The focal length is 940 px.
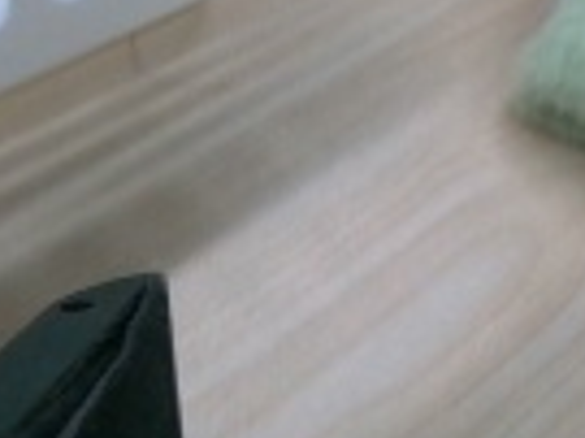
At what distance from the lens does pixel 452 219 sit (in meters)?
0.16

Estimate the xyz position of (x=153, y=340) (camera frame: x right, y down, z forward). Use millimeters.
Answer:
(-12, 11, 86)

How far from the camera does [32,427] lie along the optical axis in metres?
0.07

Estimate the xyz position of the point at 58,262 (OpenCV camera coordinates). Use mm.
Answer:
(-35, 7, 152)

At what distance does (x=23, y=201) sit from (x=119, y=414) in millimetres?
84

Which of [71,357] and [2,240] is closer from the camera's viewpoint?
[71,357]

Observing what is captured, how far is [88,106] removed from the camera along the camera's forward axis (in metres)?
0.17

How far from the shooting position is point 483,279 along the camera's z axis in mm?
157

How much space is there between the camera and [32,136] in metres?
0.17

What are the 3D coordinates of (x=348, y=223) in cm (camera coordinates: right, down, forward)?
(1.0, 0.1, 16.1)

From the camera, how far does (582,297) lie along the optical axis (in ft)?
0.51

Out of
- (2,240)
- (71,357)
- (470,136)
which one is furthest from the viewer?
(470,136)

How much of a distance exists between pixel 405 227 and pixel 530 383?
34 millimetres

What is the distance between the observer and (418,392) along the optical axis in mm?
144

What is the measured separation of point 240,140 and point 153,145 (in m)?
0.01

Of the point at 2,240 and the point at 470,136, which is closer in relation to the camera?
the point at 2,240

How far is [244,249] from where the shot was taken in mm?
156

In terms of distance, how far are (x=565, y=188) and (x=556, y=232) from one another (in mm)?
10

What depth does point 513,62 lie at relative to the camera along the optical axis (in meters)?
0.18

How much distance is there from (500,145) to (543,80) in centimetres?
1.4

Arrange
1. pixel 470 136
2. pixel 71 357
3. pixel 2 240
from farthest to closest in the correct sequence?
pixel 470 136
pixel 2 240
pixel 71 357

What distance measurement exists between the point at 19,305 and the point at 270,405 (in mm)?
40
